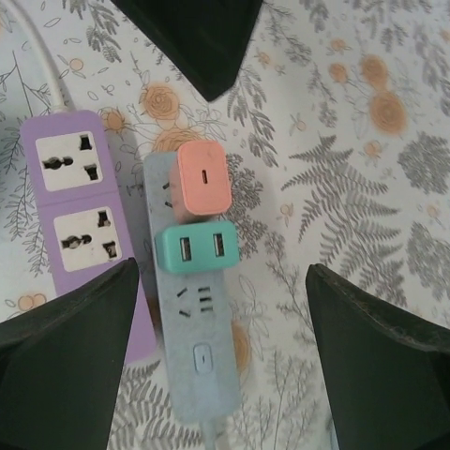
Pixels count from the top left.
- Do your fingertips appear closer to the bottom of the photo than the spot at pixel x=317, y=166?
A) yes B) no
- A
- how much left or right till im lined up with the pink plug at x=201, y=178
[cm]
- 1.2 cm to the left
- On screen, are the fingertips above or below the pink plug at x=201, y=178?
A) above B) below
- B
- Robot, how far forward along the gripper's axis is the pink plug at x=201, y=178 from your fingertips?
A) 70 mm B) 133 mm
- A
